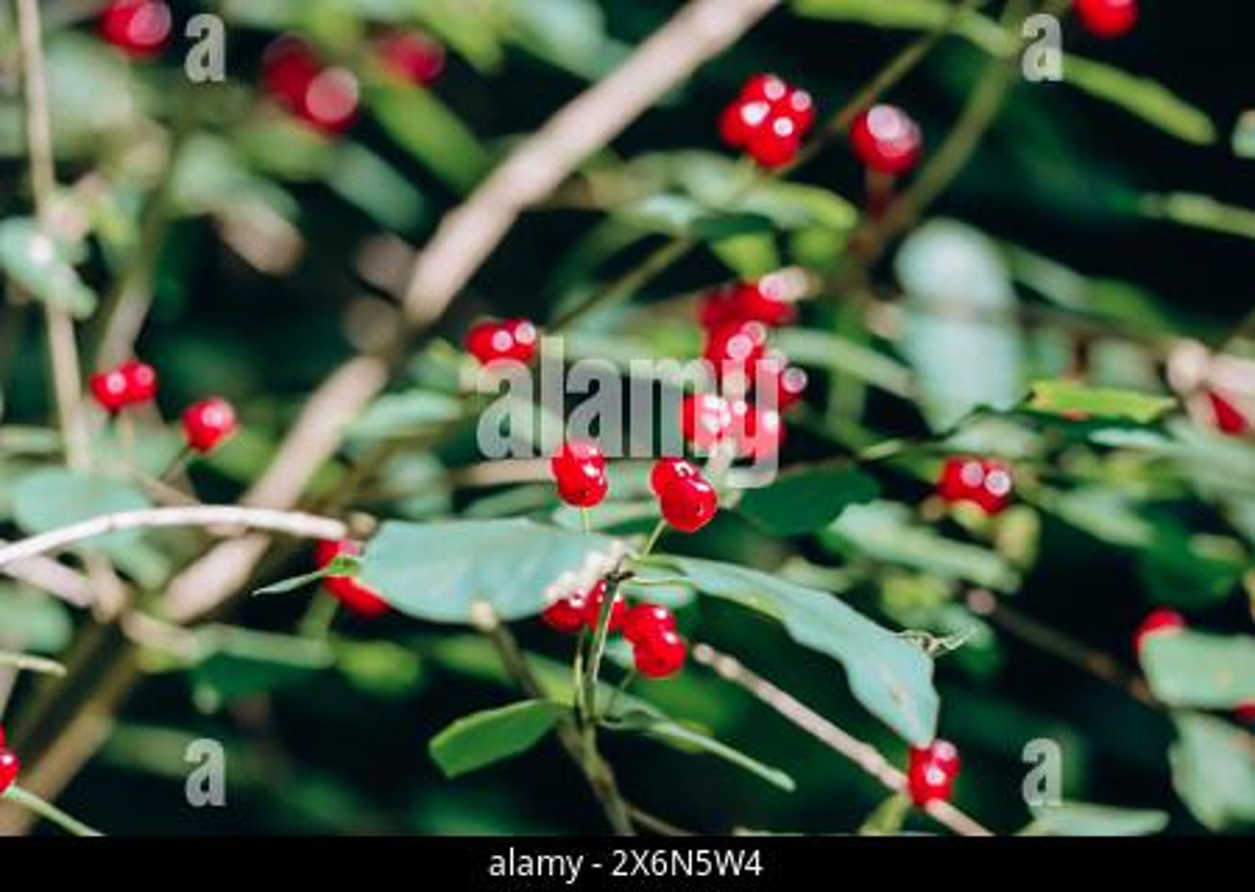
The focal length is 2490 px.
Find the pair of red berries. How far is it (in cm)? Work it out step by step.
Location: (628, 623)
Endpoints: (559, 600), (687, 653)
Span in pixels = sqrt((687 - 559)^2 + (653 - 600)^2) = 139 px
True span: about 1.8 cm
Depth = focal length * true span / span in pixels = 2490 * 1.8 / 139 = 32.2 cm
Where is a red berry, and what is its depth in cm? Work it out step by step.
Location: (885, 140)
Endpoints: (857, 118), (913, 163)
Span in pixels = sqrt((913 - 857)^2 + (163 - 118)^2) = 72 px
True span: about 1.1 cm
Depth = focal length * true span / span in pixels = 2490 * 1.1 / 72 = 38.0 cm
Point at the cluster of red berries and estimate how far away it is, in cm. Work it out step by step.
Location: (746, 366)
Endpoints: (737, 455), (762, 277)
Span in pixels = sqrt((762 - 737)^2 + (455 - 277)^2) = 180 px
True span: about 2.6 cm
Depth = focal length * true span / span in pixels = 2490 * 2.6 / 180 = 36.0 cm
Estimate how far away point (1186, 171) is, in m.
0.52
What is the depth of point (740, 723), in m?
0.47
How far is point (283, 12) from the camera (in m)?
0.47
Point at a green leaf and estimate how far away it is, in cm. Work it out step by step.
Location: (838, 639)
Endpoints: (665, 558), (935, 709)
Span in pixels = sqrt((935 - 665)^2 + (709 - 558)^2) = 309 px
True span: about 3.4 cm
Depth = focal length * true span / span in pixels = 2490 * 3.4 / 309 = 27.4 cm
